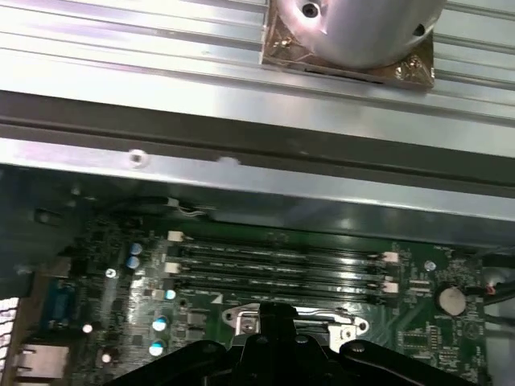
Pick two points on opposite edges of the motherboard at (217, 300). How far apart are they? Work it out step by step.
Actual span ≈ 30.4 cm
Edge pixels: (46, 302), (481, 299)
Span in pixels = √((481 - 46)² + (302 - 299)²) = 435 px
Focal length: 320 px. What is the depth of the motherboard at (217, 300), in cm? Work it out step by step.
Distance from the camera = focal length · actual span / span in pixels = 320 · 30.4 / 435 = 22.4 cm
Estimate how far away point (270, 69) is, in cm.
28.4
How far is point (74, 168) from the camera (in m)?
0.080
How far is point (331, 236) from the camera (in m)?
0.234
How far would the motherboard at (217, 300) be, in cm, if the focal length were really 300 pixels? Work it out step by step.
Distance from the camera = focal length · actual span / span in pixels = 300 · 30.4 / 435 = 21.0 cm
